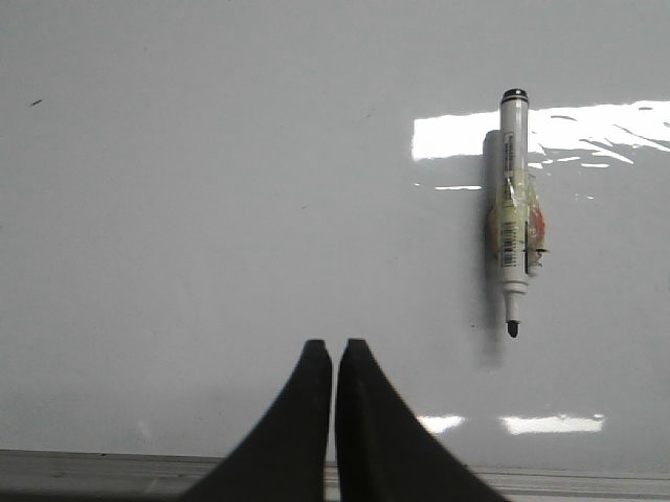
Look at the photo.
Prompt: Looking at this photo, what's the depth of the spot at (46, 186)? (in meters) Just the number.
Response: 0.302

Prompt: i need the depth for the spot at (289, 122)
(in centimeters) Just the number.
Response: 30.9

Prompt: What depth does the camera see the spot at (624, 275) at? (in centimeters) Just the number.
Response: 27.7

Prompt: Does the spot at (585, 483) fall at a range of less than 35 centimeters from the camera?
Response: yes

